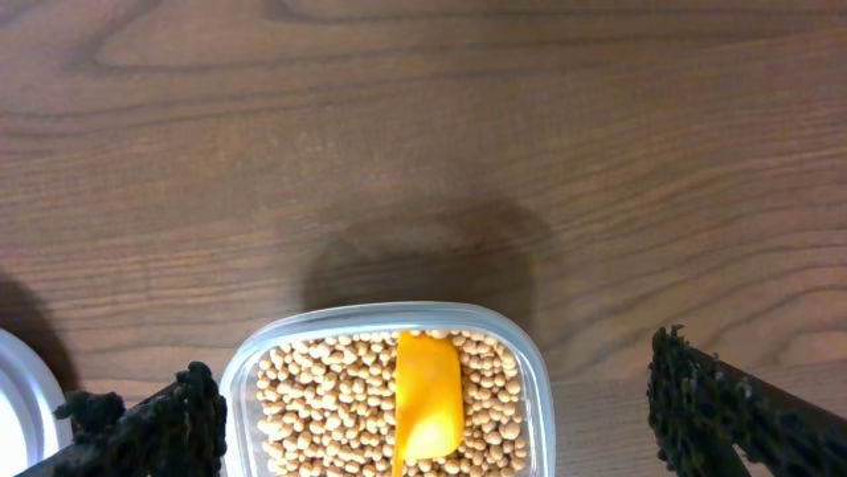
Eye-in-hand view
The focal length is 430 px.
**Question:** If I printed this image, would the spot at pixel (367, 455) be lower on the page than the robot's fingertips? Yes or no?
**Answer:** Yes

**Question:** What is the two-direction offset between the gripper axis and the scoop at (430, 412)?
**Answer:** 0.2 inches right, 3.6 inches down

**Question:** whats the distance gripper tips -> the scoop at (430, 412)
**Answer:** 4.8 inches

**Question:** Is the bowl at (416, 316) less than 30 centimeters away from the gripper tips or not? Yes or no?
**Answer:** Yes

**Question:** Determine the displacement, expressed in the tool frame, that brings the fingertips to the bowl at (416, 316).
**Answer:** 0.1 inches left, 2.0 inches down, 4.0 inches forward

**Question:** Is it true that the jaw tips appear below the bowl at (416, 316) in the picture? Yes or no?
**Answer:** Yes

